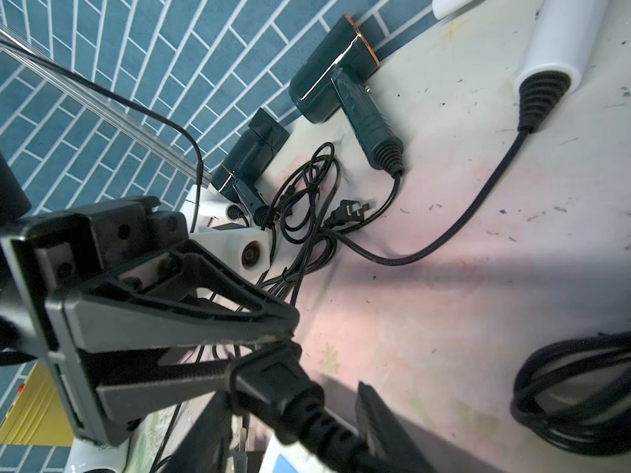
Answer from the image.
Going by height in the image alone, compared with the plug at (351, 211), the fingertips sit lower.
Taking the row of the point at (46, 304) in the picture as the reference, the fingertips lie below it.
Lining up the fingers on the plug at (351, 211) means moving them 5.8 centimetres right and 0.3 centimetres up.
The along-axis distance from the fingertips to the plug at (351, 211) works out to 17.3 centimetres.
